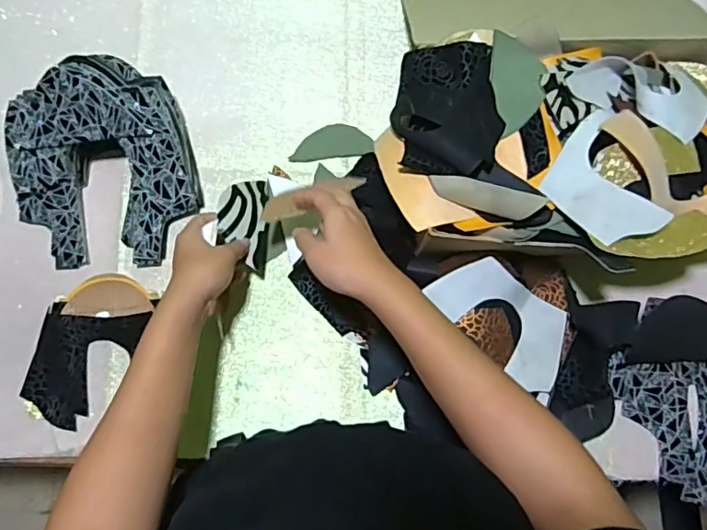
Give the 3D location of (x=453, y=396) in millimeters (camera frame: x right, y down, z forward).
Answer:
(73, 96, 391)

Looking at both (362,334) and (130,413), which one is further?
(362,334)

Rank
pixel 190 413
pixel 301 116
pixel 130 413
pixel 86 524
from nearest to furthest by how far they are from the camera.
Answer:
pixel 86 524 < pixel 130 413 < pixel 190 413 < pixel 301 116

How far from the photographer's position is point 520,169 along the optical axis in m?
0.50

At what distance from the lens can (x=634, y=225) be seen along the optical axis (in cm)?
46.2

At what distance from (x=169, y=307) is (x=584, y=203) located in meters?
0.37

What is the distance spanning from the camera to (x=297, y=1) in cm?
66.5

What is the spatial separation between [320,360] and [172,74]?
0.40m

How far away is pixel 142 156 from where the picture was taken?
55.9 centimetres

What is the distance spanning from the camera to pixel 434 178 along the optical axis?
493 mm

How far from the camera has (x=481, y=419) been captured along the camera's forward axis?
377 millimetres

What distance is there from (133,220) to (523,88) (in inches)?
16.60

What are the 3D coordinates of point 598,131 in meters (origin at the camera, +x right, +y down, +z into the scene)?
(0.220, -0.120, 0.484)

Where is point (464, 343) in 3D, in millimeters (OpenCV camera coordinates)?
(84, 60, 404)

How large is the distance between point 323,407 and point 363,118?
34.4 cm

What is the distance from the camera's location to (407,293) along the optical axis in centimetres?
42.3

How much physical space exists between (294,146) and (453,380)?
355 mm

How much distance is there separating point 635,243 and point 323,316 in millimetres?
309

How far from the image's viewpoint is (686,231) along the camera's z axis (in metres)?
0.47

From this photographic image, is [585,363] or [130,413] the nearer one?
[130,413]

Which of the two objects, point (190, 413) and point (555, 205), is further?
point (190, 413)

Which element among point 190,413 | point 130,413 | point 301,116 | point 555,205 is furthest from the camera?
point 301,116

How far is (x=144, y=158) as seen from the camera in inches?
22.03
